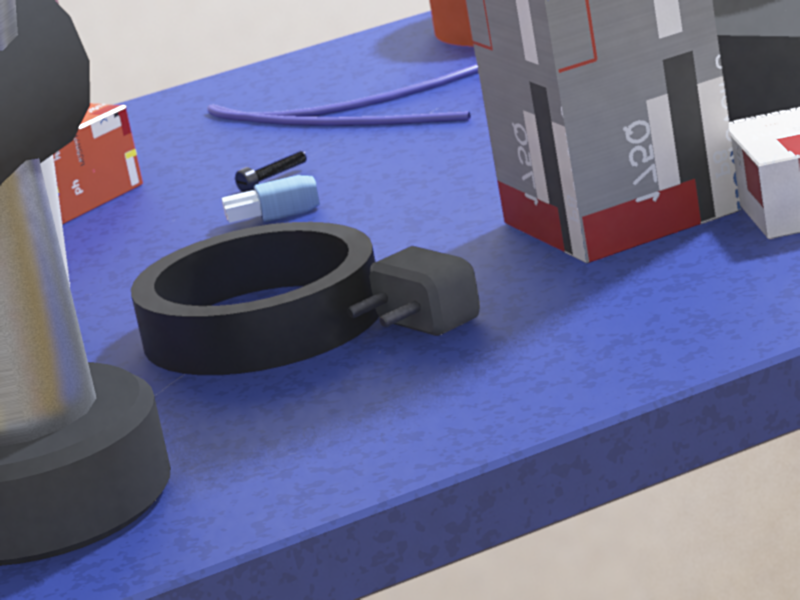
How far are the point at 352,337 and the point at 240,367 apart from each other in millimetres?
44

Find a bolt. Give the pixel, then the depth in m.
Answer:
(272, 169), 1.126 m

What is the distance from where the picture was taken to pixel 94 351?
0.97 metres

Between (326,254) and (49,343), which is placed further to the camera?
(326,254)

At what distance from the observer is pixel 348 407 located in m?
0.88

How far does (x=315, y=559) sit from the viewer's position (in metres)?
0.79

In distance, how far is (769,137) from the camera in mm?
970

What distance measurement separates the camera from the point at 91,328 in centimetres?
99.5

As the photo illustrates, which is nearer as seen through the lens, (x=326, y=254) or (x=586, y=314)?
(x=586, y=314)

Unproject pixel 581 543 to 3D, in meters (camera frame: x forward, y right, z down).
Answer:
(1.816, 0.132, 0.176)

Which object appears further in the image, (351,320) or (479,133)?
(479,133)

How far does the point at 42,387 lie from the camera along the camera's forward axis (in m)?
0.80

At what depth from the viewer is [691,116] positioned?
968 millimetres

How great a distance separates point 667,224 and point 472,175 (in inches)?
5.42

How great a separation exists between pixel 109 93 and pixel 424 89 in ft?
1.31

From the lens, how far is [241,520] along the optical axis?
80.5cm

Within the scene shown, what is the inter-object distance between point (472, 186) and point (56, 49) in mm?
316

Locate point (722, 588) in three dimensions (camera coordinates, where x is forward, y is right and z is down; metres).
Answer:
(1.882, 0.242, 0.217)
